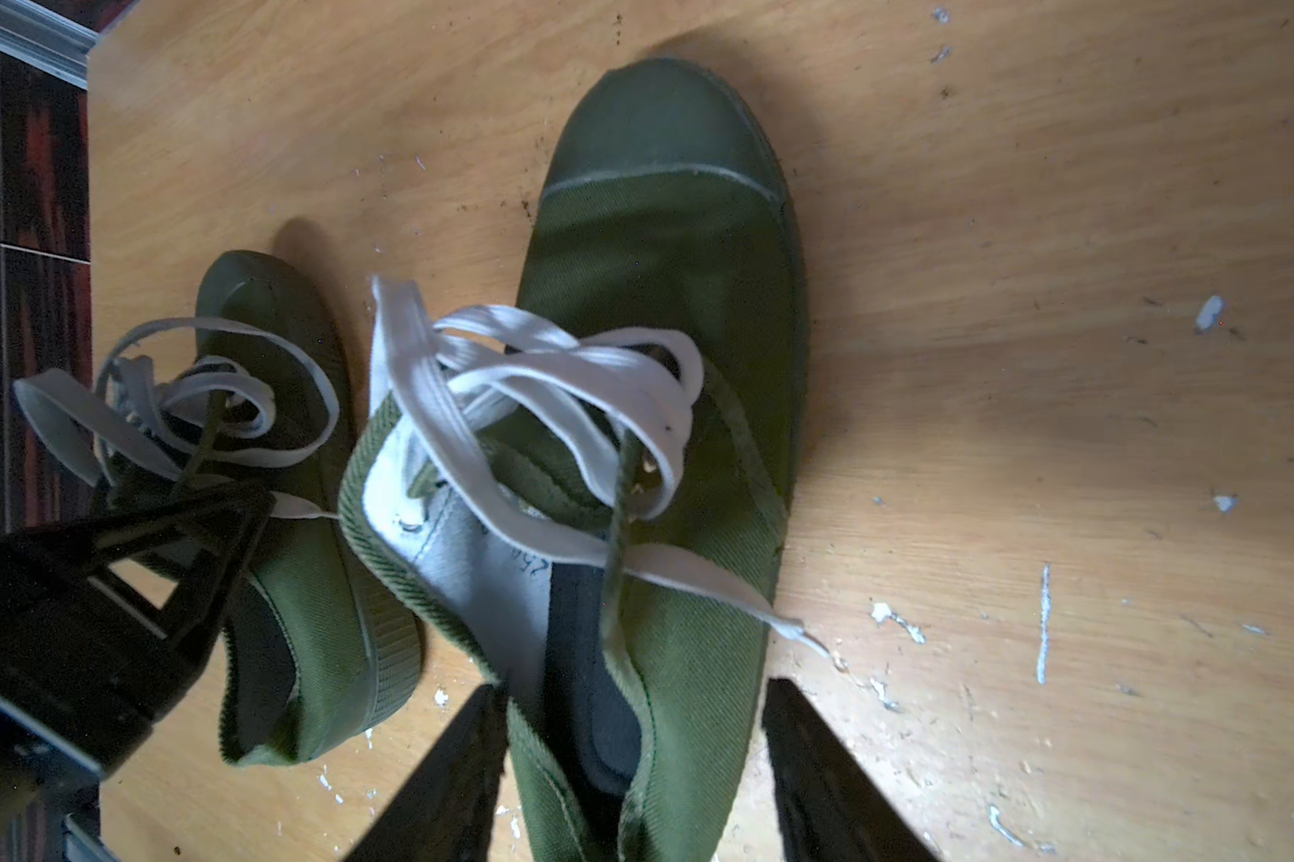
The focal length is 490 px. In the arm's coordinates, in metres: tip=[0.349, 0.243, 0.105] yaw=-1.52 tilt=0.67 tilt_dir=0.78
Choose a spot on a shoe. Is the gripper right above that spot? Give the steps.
Shoe: at (318, 635)
Where the gripper would land: (743, 584)
Offset right in the picture ≈ -0.176 m
Offset up in the picture ≈ -0.034 m
Picture right, in the arm's axes = (cos(yaw), sin(yaw)) = (cos(-1.52), sin(-1.52)) = (0.051, -0.999)
Picture up, in the arm's axes = (-sin(yaw), cos(yaw)) = (0.999, 0.051)
Move = offset right * picture right + offset up * picture up = -0.176 * (0.051, -0.999) + (-0.034) * (0.999, 0.051) = (-0.043, 0.174) m
Goal = tip + move = (0.349, 0.243) + (-0.043, 0.174) = (0.306, 0.417) m
Length of the move = sqrt((-0.043)^2 + 0.174^2) = 0.179 m
Lined up (within 0.02 m)? 0.179 >= 0.02, so no
